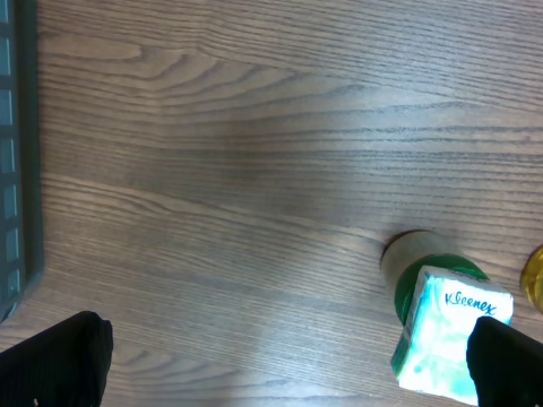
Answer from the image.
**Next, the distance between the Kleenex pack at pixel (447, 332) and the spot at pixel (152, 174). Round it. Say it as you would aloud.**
Ten inches.

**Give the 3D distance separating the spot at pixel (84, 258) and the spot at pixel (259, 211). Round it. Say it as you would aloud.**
Seven inches.

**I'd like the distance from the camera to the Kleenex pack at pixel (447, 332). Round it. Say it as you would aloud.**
Eight inches.

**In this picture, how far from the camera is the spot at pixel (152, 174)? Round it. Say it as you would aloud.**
Thirteen inches.

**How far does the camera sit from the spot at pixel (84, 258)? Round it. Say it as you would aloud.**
Fourteen inches.

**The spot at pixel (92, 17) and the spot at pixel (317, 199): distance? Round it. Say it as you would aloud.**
Ten inches.

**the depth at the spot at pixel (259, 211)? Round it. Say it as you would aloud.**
Thirteen inches.

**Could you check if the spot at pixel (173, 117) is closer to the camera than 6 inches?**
Nope.

